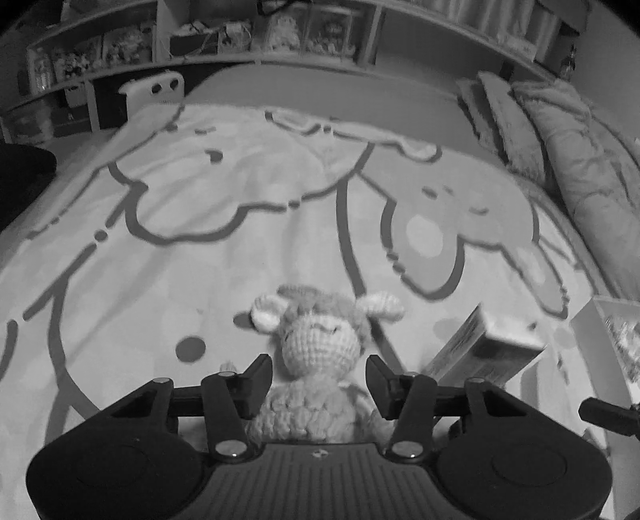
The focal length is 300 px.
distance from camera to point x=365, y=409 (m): 0.176
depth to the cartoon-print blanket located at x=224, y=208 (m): 0.267
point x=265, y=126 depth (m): 0.390
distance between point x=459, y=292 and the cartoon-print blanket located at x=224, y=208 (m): 0.238
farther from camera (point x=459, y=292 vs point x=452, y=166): point x=452, y=166
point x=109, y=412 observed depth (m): 0.065
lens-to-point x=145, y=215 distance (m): 0.239
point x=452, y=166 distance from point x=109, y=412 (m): 0.525
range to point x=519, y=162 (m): 0.578
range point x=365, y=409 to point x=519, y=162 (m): 0.744
